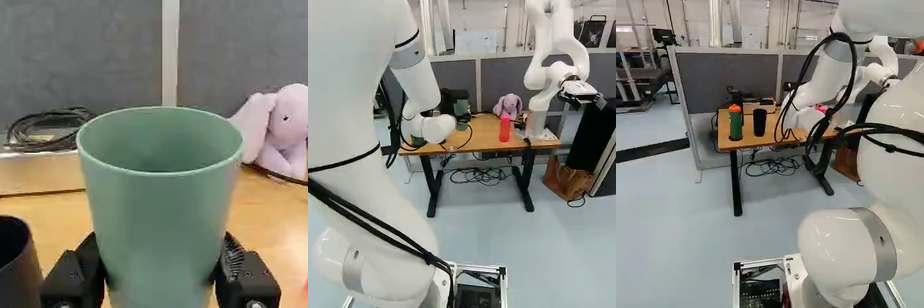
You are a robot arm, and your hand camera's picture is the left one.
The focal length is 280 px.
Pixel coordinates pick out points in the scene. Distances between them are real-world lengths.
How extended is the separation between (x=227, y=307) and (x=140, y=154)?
0.316ft

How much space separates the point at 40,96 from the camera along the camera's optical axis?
72.3 cm

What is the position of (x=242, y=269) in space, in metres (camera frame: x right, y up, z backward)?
(0.046, -0.060, -0.136)

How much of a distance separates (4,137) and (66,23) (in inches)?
11.37

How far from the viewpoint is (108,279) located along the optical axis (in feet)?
0.48

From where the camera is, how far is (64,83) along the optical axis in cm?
72.0

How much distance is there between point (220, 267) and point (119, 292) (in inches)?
2.26

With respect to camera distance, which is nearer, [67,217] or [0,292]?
[0,292]

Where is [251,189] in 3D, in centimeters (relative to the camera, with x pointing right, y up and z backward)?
(22.6, -8.3, -62.7)

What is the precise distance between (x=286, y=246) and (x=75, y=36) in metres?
0.64

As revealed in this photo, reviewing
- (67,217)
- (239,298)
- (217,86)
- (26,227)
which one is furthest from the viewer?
(217,86)

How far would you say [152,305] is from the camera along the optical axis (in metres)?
0.13

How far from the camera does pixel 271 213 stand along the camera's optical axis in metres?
0.55

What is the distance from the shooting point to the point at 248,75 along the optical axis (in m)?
0.80

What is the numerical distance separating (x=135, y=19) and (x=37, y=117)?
0.33m

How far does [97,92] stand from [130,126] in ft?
2.02

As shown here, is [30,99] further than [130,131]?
Yes

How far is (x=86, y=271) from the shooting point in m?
0.14

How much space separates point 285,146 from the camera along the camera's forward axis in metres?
0.66

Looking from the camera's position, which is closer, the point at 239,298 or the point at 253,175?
the point at 239,298

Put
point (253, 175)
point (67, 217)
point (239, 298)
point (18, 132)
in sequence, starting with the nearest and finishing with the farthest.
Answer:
1. point (239, 298)
2. point (67, 217)
3. point (18, 132)
4. point (253, 175)

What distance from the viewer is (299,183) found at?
1.986 feet

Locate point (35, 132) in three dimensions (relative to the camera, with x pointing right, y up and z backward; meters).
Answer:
(-0.262, 0.044, -0.630)
